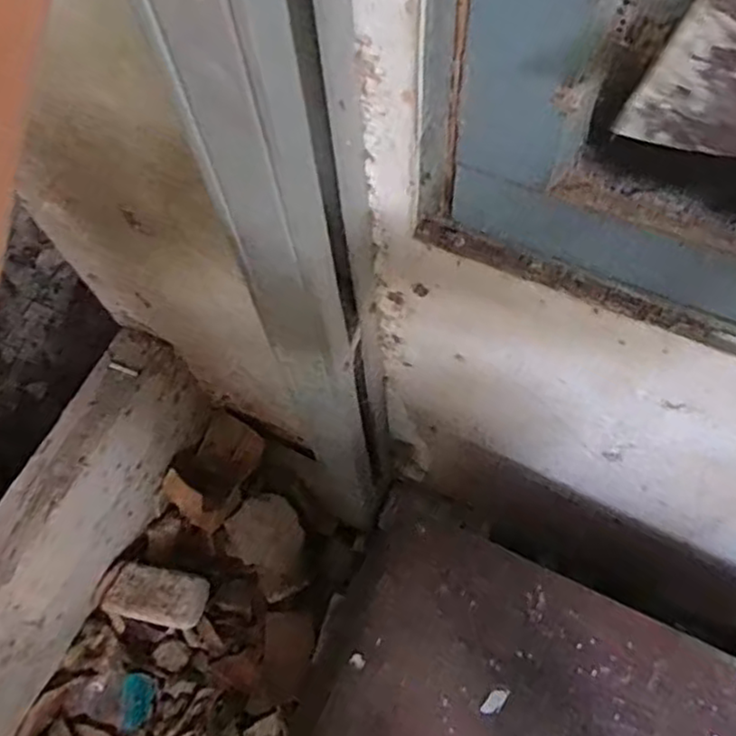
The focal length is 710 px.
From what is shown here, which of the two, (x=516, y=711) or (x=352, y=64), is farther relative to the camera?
(x=516, y=711)

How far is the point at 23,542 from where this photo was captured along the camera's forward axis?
1.200 metres

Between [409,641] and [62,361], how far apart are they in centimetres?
154.9

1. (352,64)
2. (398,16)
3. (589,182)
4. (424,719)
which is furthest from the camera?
(424,719)

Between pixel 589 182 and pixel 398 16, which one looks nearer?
pixel 398 16

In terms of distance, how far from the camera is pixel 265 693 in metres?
1.389

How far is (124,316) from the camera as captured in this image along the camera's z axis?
126.7 cm

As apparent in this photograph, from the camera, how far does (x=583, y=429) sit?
0.857m

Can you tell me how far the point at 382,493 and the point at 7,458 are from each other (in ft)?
3.861

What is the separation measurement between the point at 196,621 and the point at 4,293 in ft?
4.090

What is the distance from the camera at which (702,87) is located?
1.170 feet

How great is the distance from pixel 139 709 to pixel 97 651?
0.493 feet

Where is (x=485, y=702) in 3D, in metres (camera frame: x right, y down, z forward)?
(0.136, 0.389, 0.823)

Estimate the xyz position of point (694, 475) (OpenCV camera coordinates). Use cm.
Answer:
(38.5, 12.6, 83.2)

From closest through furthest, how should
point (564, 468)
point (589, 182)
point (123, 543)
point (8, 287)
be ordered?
point (589, 182), point (564, 468), point (123, 543), point (8, 287)

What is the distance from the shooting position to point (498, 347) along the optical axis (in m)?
0.771

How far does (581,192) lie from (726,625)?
114.4 cm

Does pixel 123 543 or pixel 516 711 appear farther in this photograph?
pixel 123 543

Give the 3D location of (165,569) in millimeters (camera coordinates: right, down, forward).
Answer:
(-424, 422, 1482)

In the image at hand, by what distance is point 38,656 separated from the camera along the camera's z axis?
1.357 metres

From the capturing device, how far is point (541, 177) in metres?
0.534

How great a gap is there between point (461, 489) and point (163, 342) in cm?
64.4

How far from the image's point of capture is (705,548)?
977 millimetres
